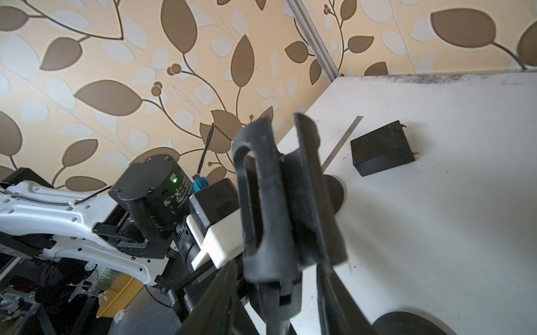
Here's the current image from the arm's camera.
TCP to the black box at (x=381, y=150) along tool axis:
27.1 cm
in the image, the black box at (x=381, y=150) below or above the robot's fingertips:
Above
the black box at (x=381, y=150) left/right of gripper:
Right
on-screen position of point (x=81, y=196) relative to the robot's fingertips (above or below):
Above
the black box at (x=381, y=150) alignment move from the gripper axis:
20.4 cm to the right, then 5.1 cm down
